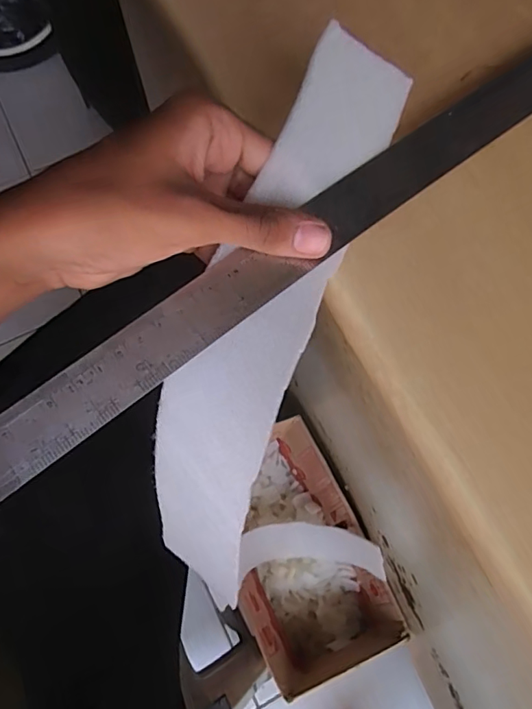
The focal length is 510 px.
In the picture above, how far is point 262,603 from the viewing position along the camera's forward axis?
66.6 centimetres

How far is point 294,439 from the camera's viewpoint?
735 mm

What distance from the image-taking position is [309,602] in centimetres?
70.7

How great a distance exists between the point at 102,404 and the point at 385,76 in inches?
7.79

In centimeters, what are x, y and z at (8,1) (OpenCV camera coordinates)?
(-64.0, -87.7, 126.5)

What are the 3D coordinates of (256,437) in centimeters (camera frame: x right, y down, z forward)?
(-0.4, 3.5, 21.2)

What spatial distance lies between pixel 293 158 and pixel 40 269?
0.118 m

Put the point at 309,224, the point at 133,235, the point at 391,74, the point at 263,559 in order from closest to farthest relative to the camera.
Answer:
the point at 133,235 < the point at 309,224 < the point at 391,74 < the point at 263,559

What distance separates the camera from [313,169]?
23.1 cm

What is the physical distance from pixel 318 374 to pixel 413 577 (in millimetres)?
252

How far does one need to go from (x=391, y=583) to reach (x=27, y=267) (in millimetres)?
571

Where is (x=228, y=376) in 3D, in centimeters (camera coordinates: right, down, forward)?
(-1.6, 0.9, 21.5)

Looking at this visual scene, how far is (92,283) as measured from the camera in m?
0.223

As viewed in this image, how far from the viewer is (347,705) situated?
2.647 ft

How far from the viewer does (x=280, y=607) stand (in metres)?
0.709

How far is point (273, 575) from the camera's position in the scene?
688 mm

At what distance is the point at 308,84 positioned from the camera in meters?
0.223

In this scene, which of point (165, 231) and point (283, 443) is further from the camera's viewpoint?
point (283, 443)

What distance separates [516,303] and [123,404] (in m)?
0.178

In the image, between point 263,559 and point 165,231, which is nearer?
point 165,231

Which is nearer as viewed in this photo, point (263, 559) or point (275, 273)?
point (275, 273)

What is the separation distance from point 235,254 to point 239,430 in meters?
0.077

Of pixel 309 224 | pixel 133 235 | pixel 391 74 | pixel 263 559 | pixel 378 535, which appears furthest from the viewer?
pixel 263 559
